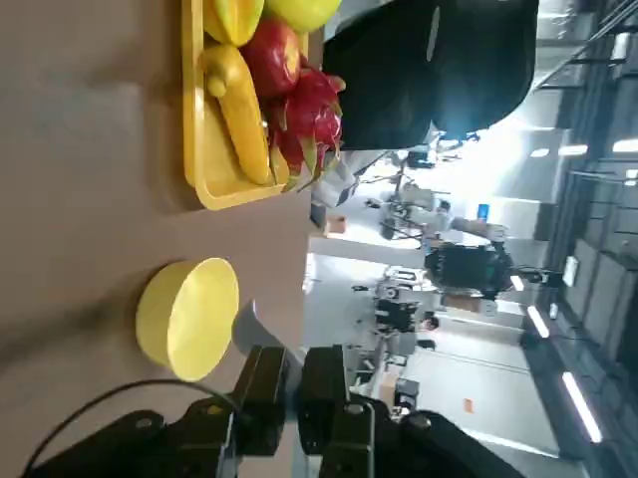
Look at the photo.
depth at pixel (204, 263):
14.2 inches
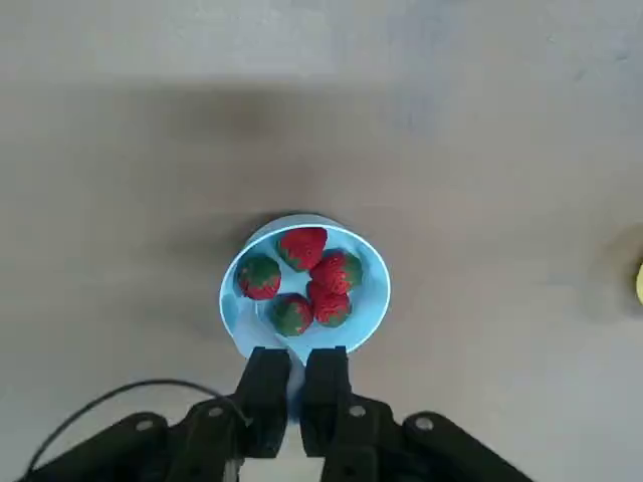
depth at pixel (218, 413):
4.0 inches
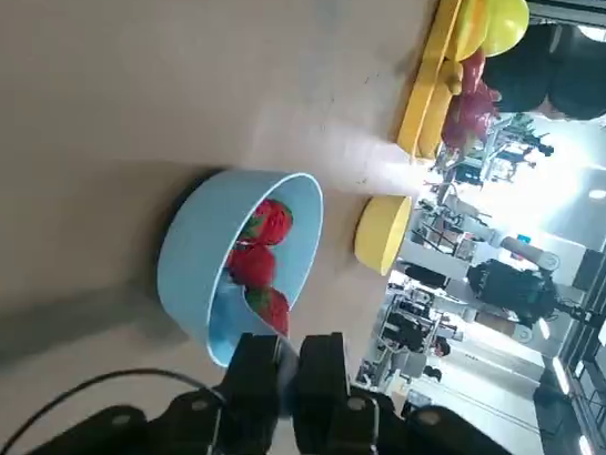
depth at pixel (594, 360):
237.5 inches
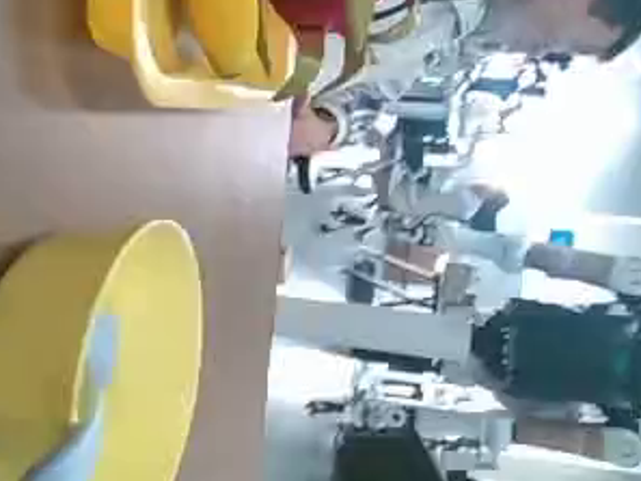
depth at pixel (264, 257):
25.5 inches
